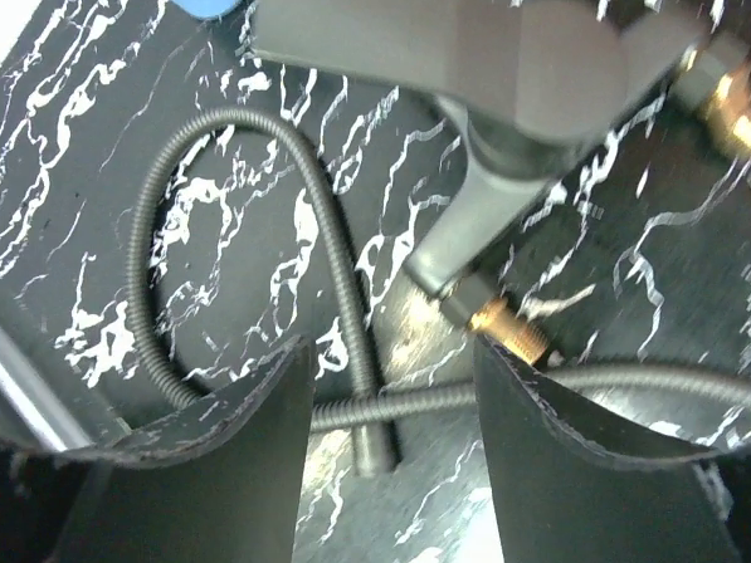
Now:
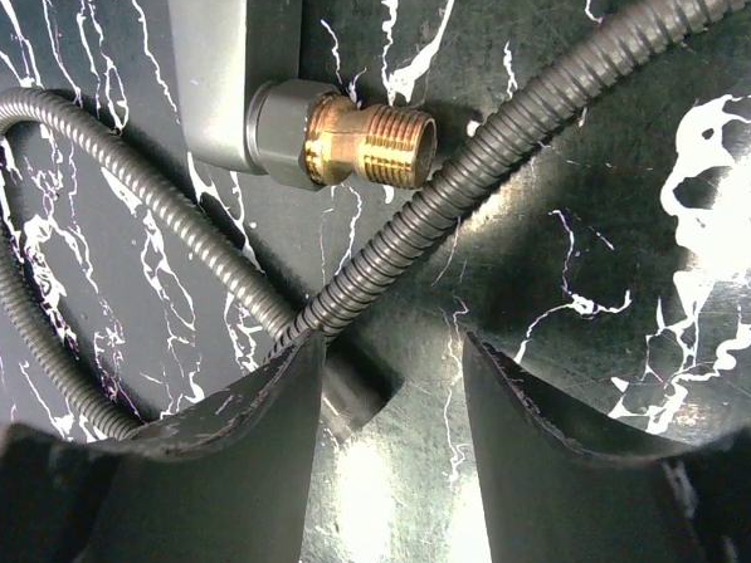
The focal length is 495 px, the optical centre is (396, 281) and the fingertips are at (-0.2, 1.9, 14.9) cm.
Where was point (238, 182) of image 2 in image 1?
[393, 278]
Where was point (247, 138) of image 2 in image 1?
[448, 283]
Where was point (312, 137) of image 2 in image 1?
[484, 310]
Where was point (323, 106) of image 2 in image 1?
[500, 299]
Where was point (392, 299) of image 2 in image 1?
[447, 411]
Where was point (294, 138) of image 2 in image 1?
[476, 305]
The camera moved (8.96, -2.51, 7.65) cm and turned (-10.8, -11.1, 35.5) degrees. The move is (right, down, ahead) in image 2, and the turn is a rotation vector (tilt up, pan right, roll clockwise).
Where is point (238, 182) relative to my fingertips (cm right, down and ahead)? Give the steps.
Match in image 1: (393, 278)
Lens distortion: small
Without the rotation = (393, 278) rotated by (10.8, 11.1, -35.5) degrees = (455, 161)
Disparity in x = 455 - 238 = 217 px
Pixels from centre = 455 - 396 = 59 px
Depth = (focal length * move right - pixels from centre * move ahead) / disparity = (495 * 8.96 - 59 * 7.65) / 217 = (4435.2 - 451.35) / 217 = 3983.85 / 217 = 18.4 cm
Right of the camera = (x - centre x) * depth / focal length = (238 - 396) * 18.4 / 495 = -5.9 cm
Down from the camera = (y - centre y) * depth / focal length = (182 - 281) * 18.4 / 495 = -3.7 cm
Offset = (right, down, depth) - fingertips = (-5.9, -3.7, 18.4) - (-0.2, 1.9, 14.9) = (-5.7, -5.6, 3.5) cm
Between the fingers? no
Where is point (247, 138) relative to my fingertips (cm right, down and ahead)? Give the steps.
Match in image 1: (448, 283)
Lens distortion: small
Without the rotation = (448, 283) rotated by (10.8, 11.1, -35.5) degrees = (506, 130)
Disparity in x = 506 - 247 = 259 px
Pixels from centre = 506 - 396 = 110 px
Depth = (focal length * move right - pixels from centre * move ahead) / disparity = (495 * 8.96 - 110 * 7.65) / 259 = (4435.2 - 841.5) / 259 = 3593.7 / 259 = 13.9 cm
Right of the camera = (x - centre x) * depth / focal length = (247 - 396) * 13.9 / 495 = -4.2 cm
Down from the camera = (y - centre y) * depth / focal length = (138 - 281) * 13.9 / 495 = -4.0 cm
Offset = (right, down, depth) - fingertips = (-4.2, -4.0, 13.9) - (-0.2, 1.9, 14.9) = (-4.0, -5.9, -1.0) cm
Between the fingers? no
